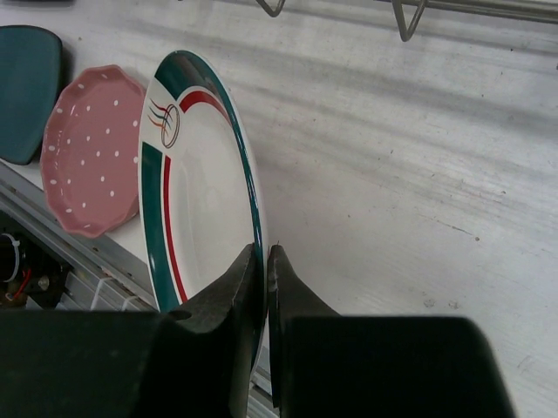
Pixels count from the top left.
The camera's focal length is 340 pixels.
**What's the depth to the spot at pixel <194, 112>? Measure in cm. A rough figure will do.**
21

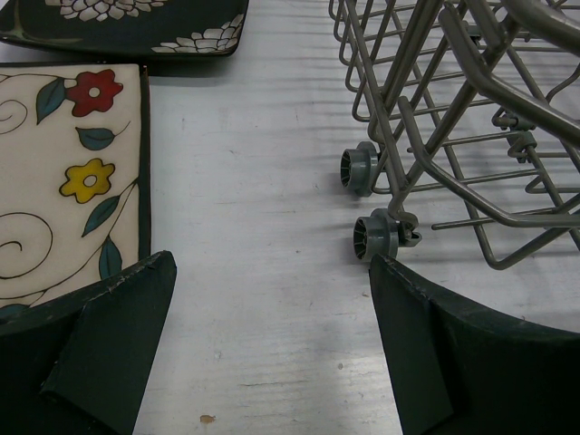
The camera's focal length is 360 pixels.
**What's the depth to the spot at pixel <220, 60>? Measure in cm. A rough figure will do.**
31

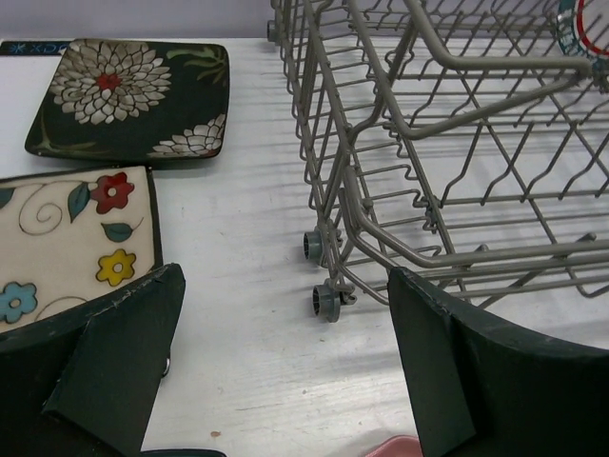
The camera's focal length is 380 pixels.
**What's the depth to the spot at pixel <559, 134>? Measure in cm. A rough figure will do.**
45

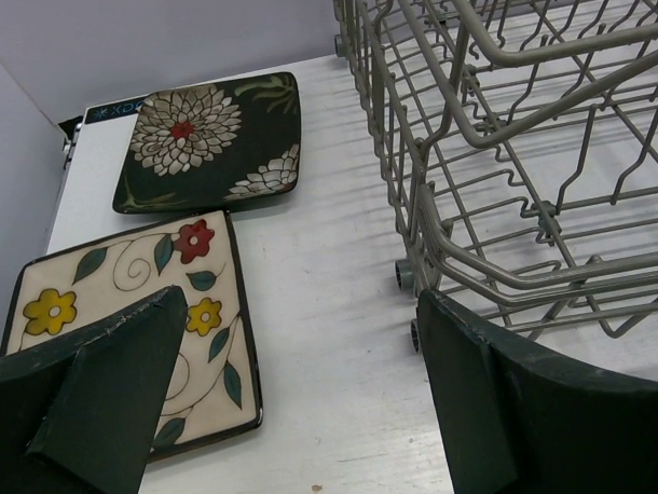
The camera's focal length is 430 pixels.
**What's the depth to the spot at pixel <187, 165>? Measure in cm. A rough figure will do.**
46

